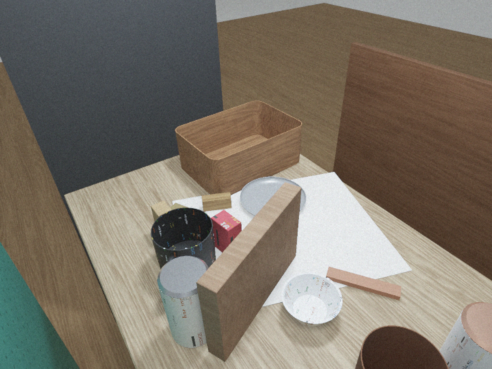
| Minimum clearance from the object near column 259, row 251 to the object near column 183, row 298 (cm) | 0.6 centimeters |
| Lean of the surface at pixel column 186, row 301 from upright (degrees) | 1° |
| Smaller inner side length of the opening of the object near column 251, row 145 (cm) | 17.2 centimeters |
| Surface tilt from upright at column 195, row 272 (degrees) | 90° |
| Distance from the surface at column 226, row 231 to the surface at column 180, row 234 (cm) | 10.5 centimeters |
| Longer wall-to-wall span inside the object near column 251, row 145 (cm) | 24.3 centimeters |
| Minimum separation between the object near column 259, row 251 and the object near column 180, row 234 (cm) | 7.7 centimeters |
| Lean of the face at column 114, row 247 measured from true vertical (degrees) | 90° |
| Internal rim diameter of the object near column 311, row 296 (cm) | 8.1 centimeters |
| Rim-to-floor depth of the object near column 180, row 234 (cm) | 7.8 centimeters |
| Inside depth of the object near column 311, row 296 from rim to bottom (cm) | 3.2 centimeters |
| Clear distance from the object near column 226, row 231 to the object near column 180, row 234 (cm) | 0.6 centimeters |
